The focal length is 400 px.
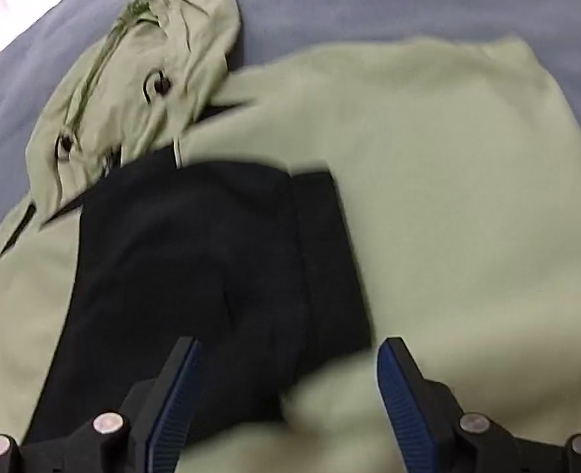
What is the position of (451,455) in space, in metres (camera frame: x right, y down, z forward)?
(0.032, 0.044, 0.067)

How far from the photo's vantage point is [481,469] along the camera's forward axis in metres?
0.06

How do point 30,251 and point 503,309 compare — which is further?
point 30,251

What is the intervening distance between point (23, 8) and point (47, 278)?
3.788 feet

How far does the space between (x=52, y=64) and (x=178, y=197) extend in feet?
1.65

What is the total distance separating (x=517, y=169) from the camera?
16.3 centimetres

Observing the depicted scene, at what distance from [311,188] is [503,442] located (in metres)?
0.16

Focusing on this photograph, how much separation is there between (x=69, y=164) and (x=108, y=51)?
0.17m

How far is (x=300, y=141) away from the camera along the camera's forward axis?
230mm

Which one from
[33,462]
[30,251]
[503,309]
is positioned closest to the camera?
[33,462]

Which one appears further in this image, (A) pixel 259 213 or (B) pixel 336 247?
(A) pixel 259 213

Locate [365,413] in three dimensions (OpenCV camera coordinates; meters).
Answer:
(0.029, 0.068, 0.142)

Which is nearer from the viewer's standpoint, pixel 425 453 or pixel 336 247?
pixel 425 453

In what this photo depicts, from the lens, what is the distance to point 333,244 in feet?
0.60

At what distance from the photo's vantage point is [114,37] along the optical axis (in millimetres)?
405

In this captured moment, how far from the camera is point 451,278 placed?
0.15 m

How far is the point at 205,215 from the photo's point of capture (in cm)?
21.9

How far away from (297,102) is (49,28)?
0.82 metres

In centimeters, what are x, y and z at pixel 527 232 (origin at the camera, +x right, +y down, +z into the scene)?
(10.0, -0.2, 14.8)

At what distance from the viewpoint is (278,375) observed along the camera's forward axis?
0.537ft

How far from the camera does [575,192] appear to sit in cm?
14.3

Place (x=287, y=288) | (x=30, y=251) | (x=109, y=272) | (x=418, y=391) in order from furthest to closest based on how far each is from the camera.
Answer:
(x=30, y=251) > (x=109, y=272) > (x=287, y=288) > (x=418, y=391)

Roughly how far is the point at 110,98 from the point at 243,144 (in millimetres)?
180
